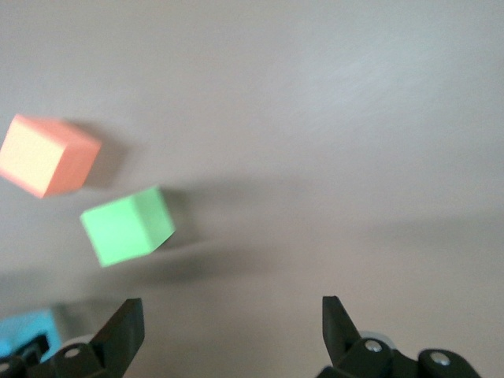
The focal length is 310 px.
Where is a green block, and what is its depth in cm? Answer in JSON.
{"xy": [127, 226], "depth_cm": 30.3}
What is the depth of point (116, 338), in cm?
11.9
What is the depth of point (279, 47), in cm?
31.9
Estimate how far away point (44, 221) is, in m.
0.381
